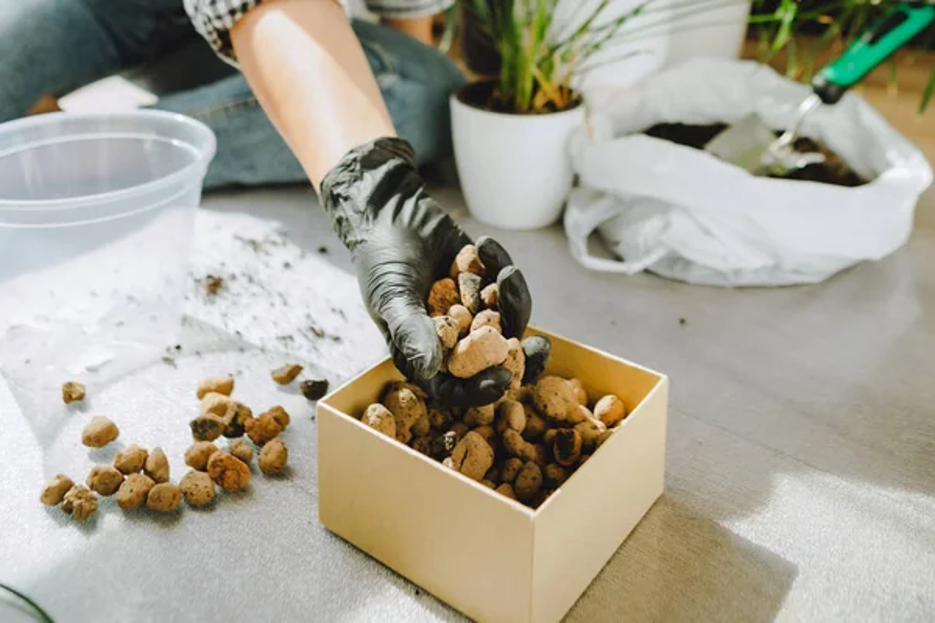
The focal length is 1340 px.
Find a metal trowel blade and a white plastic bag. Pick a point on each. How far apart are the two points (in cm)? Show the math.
Metal trowel blade: at (744, 144), depth ≈ 119.6 cm
White plastic bag: at (730, 200), depth ≈ 110.1 cm
Difference across the image ≈ 6.6 cm
Depth difference = 119.6 − 110.1 = 9.5 cm
Total distance = √(difference across the image² + depth difference²) = √(6.6² + 9.5²) = 11.6 cm
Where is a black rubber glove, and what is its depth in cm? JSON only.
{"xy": [415, 263], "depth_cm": 90.3}
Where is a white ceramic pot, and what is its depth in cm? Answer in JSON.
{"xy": [513, 164], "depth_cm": 119.4}
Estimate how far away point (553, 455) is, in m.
0.864
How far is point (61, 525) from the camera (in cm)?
88.5
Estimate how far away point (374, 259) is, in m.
0.904
